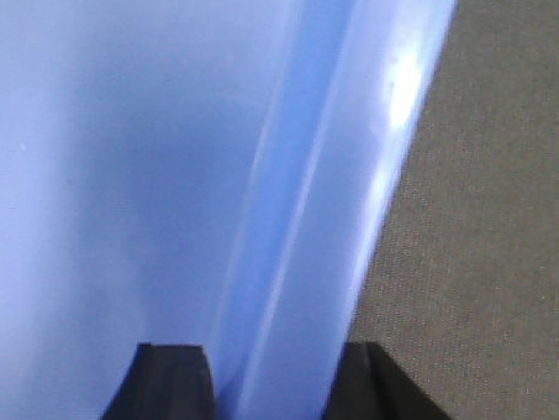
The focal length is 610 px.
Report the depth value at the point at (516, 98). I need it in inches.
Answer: 13.0
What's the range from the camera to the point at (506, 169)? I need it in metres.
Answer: 0.325
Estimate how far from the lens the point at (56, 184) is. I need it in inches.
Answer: 5.8
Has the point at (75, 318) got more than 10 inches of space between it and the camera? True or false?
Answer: False.
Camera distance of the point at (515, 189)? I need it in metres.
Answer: 0.325
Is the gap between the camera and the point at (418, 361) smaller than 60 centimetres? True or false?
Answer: True.
